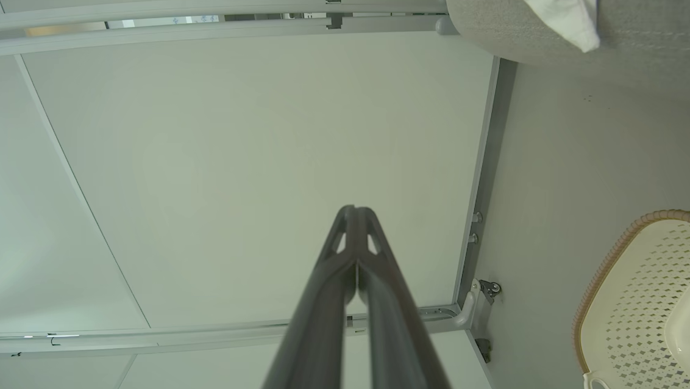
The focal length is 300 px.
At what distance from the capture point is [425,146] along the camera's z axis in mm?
854

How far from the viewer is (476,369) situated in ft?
2.95

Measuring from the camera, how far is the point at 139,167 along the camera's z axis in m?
0.83

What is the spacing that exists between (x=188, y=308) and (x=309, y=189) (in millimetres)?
658

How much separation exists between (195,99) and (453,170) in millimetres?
742

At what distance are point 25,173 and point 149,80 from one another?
0.49 meters

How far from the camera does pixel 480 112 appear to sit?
818 millimetres

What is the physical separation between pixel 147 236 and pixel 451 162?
968 mm

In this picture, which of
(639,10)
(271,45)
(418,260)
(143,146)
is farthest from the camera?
(418,260)

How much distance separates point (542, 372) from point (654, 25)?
901 mm

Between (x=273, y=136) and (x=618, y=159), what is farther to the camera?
(x=273, y=136)

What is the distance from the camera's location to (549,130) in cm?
67.8

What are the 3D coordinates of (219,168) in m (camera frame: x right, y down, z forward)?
(-0.356, -0.073, 0.851)

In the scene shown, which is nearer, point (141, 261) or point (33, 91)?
point (33, 91)

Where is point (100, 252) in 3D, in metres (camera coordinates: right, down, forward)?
(-0.792, 0.188, 0.956)

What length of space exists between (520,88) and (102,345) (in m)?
1.61

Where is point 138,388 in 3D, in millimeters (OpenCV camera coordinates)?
(-660, 620, 937)

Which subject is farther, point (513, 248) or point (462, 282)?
point (462, 282)

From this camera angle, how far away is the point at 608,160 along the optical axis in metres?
0.54

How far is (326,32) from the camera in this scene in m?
0.71

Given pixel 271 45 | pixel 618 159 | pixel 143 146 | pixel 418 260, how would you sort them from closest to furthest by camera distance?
pixel 618 159 < pixel 271 45 < pixel 143 146 < pixel 418 260

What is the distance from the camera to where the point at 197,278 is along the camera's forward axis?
1.02 m

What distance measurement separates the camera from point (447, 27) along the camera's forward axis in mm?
703
